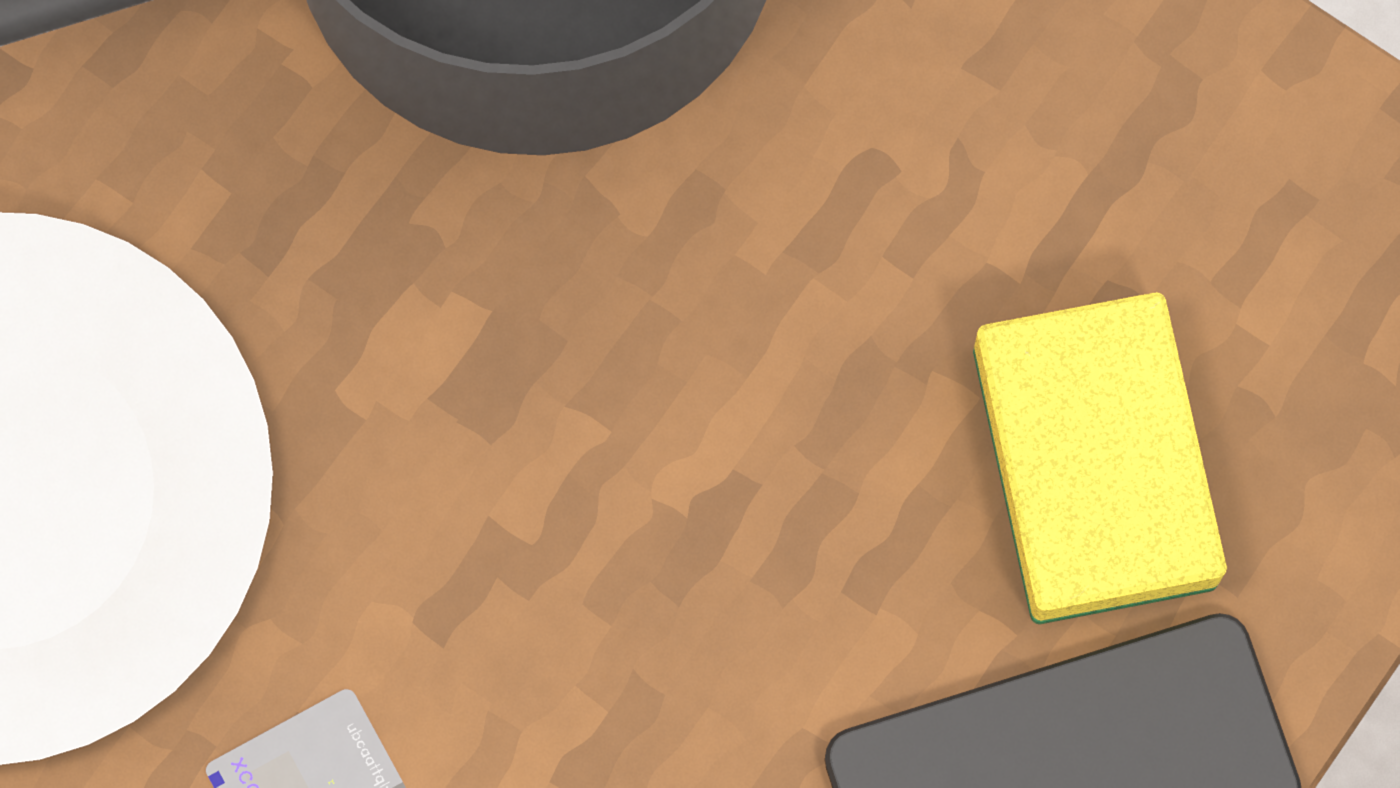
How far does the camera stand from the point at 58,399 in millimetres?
1428

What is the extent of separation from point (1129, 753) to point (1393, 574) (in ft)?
0.352

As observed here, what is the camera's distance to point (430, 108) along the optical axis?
142.3 centimetres

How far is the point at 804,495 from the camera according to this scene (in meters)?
1.425

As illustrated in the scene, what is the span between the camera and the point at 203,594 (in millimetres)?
1403

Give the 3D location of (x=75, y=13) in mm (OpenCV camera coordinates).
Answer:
(-195, -119, 1357)

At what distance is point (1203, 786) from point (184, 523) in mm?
340

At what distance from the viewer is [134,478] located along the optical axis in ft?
4.664

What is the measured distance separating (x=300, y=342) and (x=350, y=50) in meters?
0.098

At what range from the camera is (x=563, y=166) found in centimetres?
145.1

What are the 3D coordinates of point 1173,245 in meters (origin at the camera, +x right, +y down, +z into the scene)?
(0.157, -0.049, 1.445)

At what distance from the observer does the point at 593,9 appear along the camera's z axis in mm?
1460

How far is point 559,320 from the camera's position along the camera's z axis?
4.720 feet

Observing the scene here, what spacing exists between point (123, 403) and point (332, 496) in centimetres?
7.5

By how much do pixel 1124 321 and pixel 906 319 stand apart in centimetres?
7.5

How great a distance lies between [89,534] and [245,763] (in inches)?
3.60

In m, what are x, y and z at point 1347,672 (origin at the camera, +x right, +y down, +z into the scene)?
(0.210, 0.090, 1.411)

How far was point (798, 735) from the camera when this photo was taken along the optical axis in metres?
1.406
